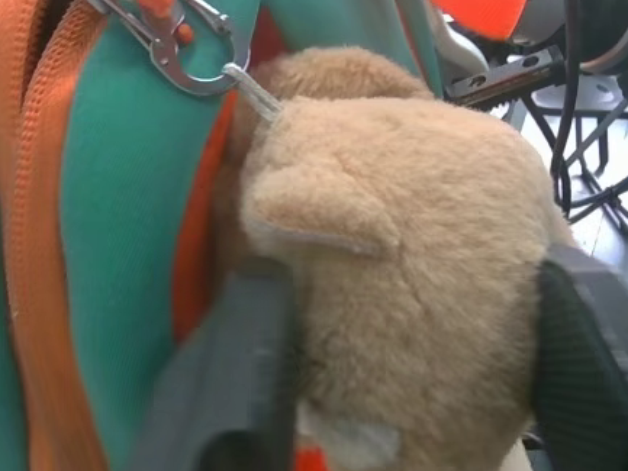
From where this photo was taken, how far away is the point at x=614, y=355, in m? About 0.066 m
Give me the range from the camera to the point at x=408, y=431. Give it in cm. About 8.2 cm
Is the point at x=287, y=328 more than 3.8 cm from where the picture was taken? Yes
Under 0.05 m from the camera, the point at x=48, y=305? No
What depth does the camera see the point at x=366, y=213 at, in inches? About 3.2 in
